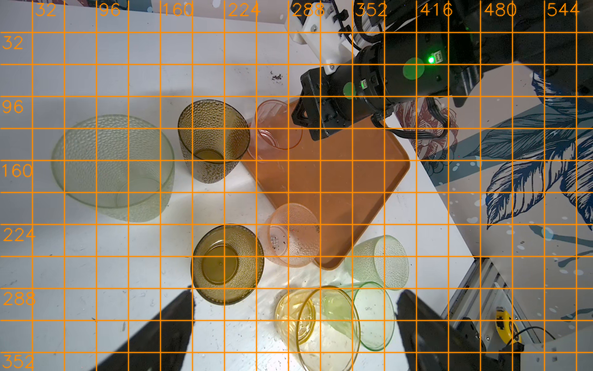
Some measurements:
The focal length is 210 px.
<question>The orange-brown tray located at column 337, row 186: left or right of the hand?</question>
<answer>right</answer>
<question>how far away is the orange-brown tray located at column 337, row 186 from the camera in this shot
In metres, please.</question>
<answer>0.412m</answer>
